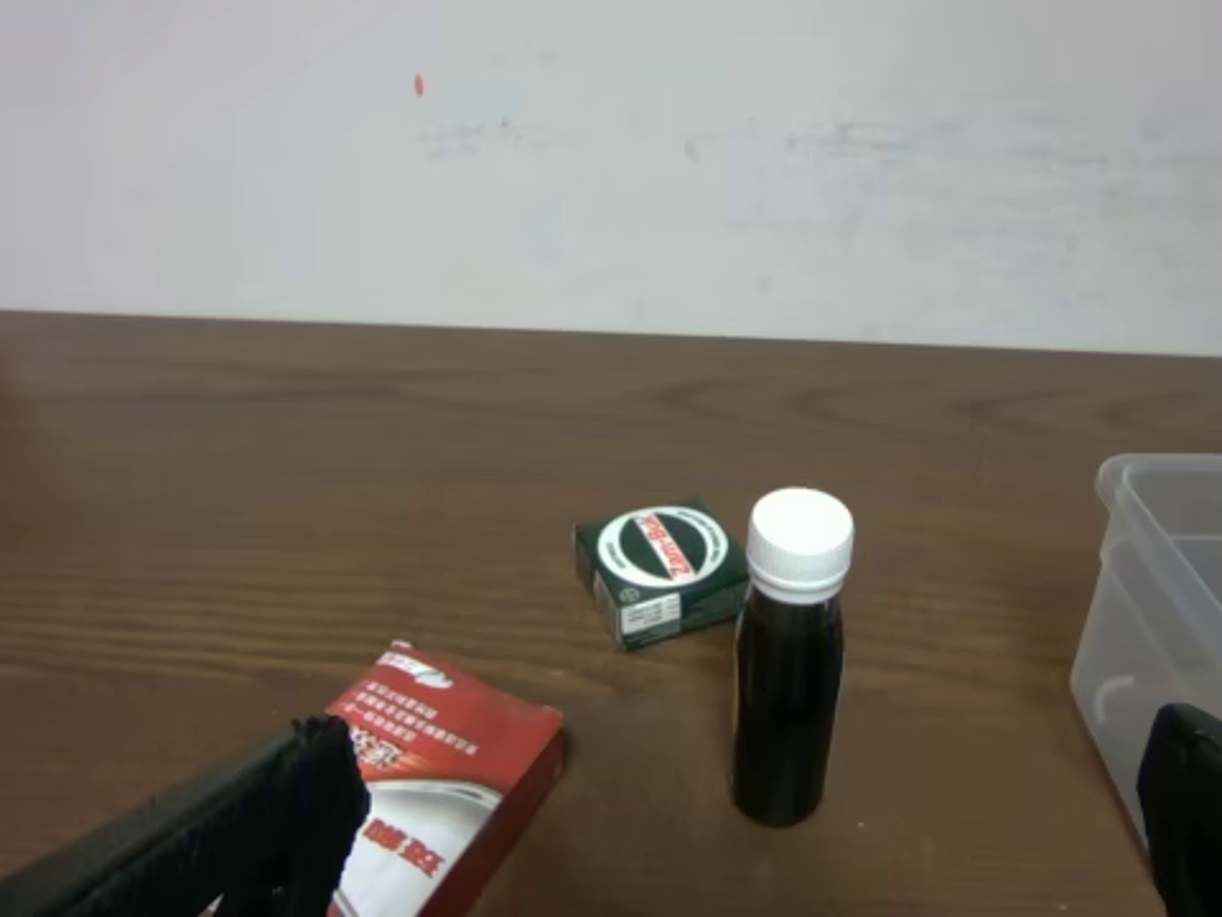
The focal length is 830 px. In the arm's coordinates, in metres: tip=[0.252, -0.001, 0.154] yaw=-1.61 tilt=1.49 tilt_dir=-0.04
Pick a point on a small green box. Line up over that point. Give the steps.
Small green box: at (660, 561)
Going straight down, the gripper lands: below the image
Error right in the image ≈ -0.021 m
Error up in the image ≈ 0.213 m
Image right, in the arm's axes = (cos(yaw), sin(yaw)) = (cos(-1.61), sin(-1.61)) = (-0.039, -0.999)
Image up, in the arm's axes = (-sin(yaw), cos(yaw)) = (0.999, -0.039)
Move = error right × image right + error up × image up = -0.021 × (-0.039, -0.999) + 0.213 × (0.999, -0.039) = (0.214, 0.013) m
New position = tip + move = (0.252, -0.001) + (0.214, 0.013) = (0.466, 0.012) m
Length of the move = √(0.214² + 0.013²) = 0.214 m
Lined up already (within 0.02 m)? 0.214 ≥ 0.02, so no
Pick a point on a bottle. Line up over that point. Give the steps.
Bottle: at (803, 531)
Going straight down, the gripper lands: below the image
Error right in the image ≈ 0.023 m
Error up in the image ≈ 0.122 m
Image right, in the arm's axes = (cos(yaw), sin(yaw)) = (cos(-1.61), sin(-1.61)) = (-0.039, -0.999)
Image up, in the arm's axes = (-sin(yaw), cos(yaw)) = (0.999, -0.039)
Move = error right × image right + error up × image up = 0.023 × (-0.039, -0.999) + 0.122 × (0.999, -0.039) = (0.121, -0.028) m
New position = tip + move = (0.252, -0.001) + (0.121, -0.028) = (0.373, -0.029) m
Length of the move = √(0.121² + (-0.028)²) = 0.124 m
Lined up already (within 0.02 m)? 0.124 ≥ 0.02, so no
